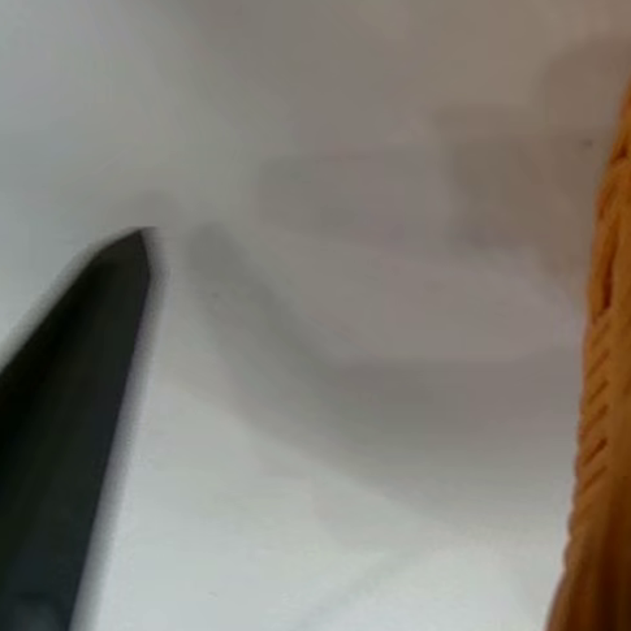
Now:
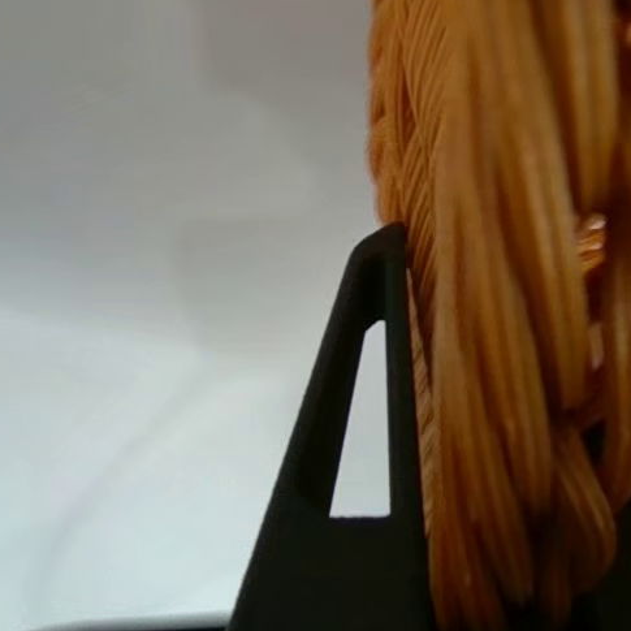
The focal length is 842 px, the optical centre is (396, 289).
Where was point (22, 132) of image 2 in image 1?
[442, 370]
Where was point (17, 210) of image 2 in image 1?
[406, 437]
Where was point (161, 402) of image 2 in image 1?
out of view
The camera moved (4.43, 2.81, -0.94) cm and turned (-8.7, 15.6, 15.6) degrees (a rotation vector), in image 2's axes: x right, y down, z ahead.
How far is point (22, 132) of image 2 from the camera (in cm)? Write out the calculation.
In image 1: (442, 370)
Lens distortion: small
Corrected for the turn = (442, 370) rotated by (8.7, -15.6, -15.6) degrees = (215, 259)
Parallax in x = 215 - 22 = 193 px
Pixels from centre = 215 - 396 = -181 px
Depth = (focal length * move right - pixels from centre * move ahead) / parallax = (842 * 4.43 - (-181) * (-0.94)) / 193 = (3730.06 - 170.14) / 193 = 3559.92 / 193 = 18.4 cm
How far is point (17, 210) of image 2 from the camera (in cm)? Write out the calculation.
In image 1: (406, 437)
Lens distortion: small
Corrected for the turn = (406, 437) rotated by (8.7, -15.6, -15.6) degrees = (199, 334)
Parallax in x = 199 - 17 = 182 px
Pixels from centre = 199 - 396 = -197 px
Depth = (focal length * move right - pixels from centre * move ahead) / parallax = (842 * 4.43 - (-197) * (-0.94)) / 182 = (3730.06 - 185.18) / 182 = 3544.88 / 182 = 19.5 cm
